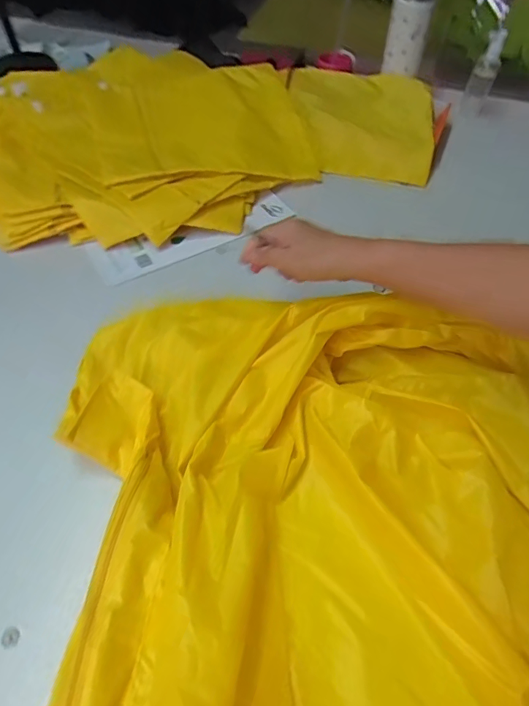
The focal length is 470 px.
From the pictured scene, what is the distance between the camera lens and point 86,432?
0.440m

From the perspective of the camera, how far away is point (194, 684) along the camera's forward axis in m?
0.305

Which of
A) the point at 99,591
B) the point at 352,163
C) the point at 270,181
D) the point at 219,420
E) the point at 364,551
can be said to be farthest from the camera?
the point at 352,163

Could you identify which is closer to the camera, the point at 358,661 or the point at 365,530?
the point at 358,661

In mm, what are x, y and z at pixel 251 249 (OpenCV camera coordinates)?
(-13, -105, 484)

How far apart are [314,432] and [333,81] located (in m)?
0.682

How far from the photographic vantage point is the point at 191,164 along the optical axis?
0.705 metres

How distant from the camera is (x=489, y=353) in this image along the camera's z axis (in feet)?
1.640

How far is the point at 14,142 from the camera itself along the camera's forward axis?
71.6 cm

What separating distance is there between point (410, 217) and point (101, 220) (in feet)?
1.611

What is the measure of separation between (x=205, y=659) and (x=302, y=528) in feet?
0.465

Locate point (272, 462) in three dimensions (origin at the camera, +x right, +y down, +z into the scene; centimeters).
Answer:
(0.7, 10.3, 43.6)

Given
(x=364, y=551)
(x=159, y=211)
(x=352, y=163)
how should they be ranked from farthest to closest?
1. (x=352, y=163)
2. (x=159, y=211)
3. (x=364, y=551)

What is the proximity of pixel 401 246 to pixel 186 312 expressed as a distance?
9.33 inches

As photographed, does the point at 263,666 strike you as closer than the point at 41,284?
Yes

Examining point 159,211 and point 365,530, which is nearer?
point 365,530

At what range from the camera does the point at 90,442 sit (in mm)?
439

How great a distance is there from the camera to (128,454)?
17.85 inches

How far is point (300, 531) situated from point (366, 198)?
0.544 metres

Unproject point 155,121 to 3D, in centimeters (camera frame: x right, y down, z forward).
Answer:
(-17.4, -36.7, 75.8)

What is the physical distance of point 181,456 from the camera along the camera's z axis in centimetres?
43.5

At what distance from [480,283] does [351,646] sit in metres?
0.314

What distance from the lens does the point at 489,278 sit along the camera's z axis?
1.244ft
